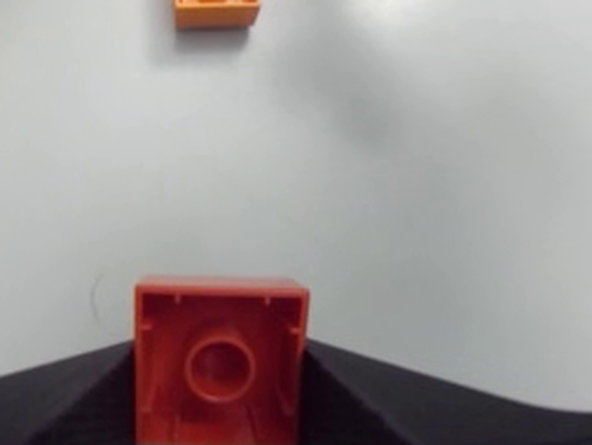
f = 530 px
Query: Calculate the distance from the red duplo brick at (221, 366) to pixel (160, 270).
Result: 98mm
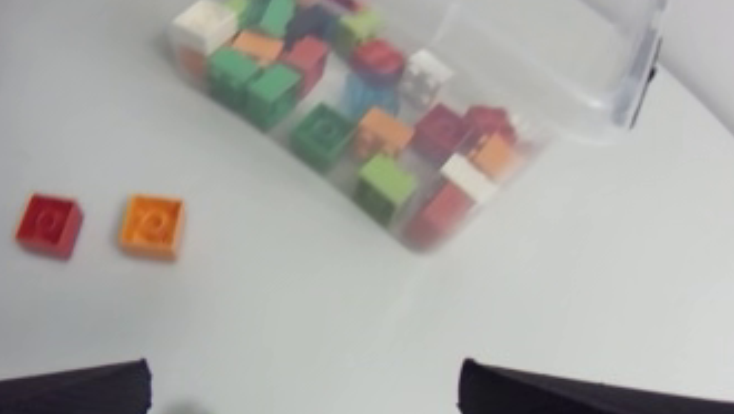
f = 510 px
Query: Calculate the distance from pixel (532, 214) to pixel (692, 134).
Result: 274mm
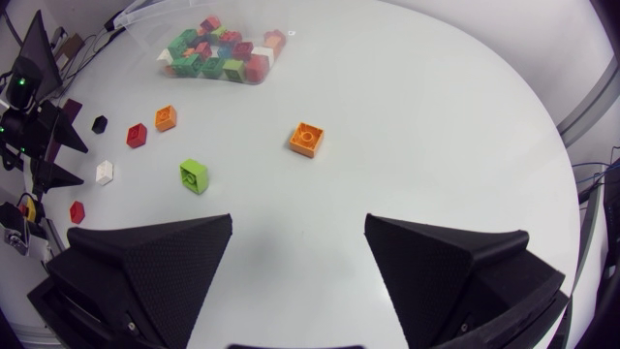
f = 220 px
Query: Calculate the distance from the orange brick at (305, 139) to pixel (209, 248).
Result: 209mm
